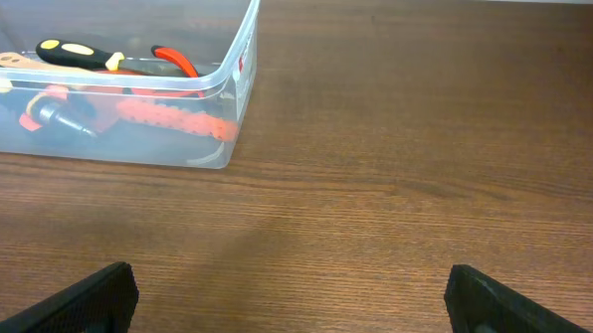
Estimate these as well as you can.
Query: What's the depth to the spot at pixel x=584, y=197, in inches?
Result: Roughly 10.9 inches from the viewpoint.
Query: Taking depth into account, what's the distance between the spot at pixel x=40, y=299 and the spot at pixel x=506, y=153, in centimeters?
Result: It's about 39.3 centimeters.
